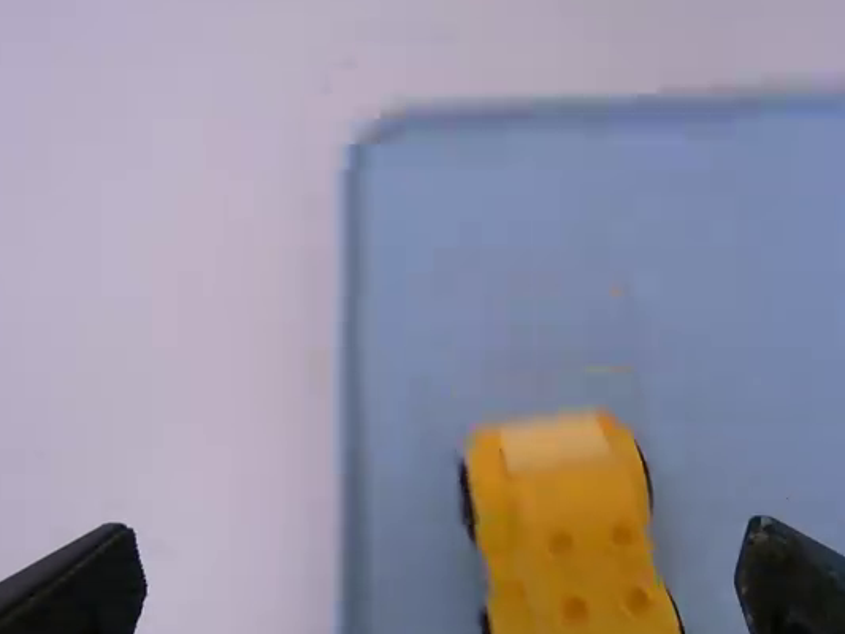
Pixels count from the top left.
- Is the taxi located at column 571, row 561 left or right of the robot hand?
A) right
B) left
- A
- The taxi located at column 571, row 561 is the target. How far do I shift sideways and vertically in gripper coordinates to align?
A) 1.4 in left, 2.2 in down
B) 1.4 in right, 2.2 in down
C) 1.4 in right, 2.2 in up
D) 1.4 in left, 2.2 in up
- B
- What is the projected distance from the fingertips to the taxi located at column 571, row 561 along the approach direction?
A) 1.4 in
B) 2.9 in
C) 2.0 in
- C
